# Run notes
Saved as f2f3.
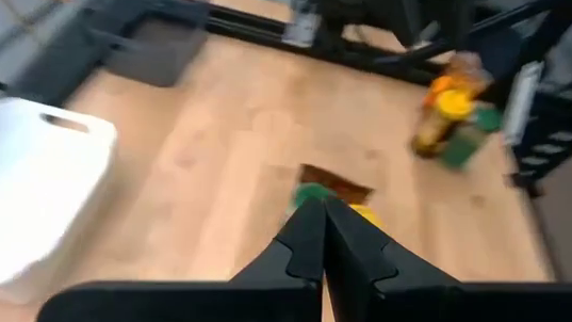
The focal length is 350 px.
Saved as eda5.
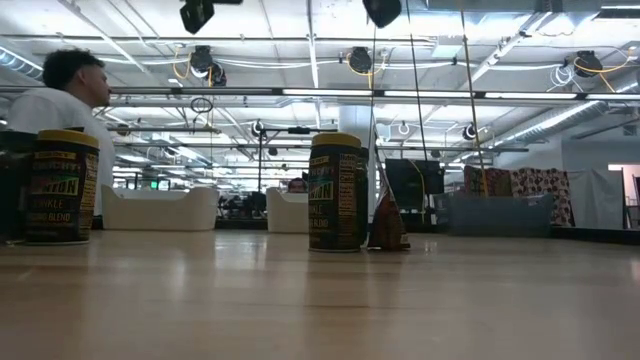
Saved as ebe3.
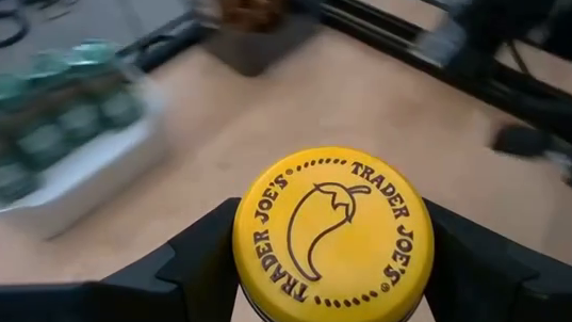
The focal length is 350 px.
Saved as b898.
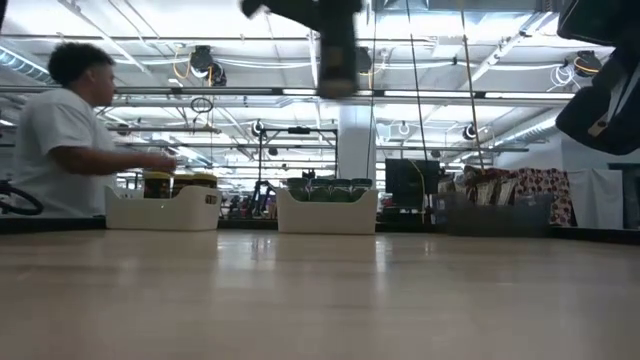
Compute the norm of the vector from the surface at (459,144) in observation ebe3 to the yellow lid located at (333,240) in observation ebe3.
~429 mm.
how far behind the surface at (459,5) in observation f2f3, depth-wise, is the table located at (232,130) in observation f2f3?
~322 mm.
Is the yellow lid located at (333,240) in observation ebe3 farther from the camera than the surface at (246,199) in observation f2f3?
No.
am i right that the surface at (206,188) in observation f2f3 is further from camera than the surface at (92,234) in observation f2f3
Yes.
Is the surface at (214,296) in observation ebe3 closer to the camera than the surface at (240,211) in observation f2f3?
Yes.
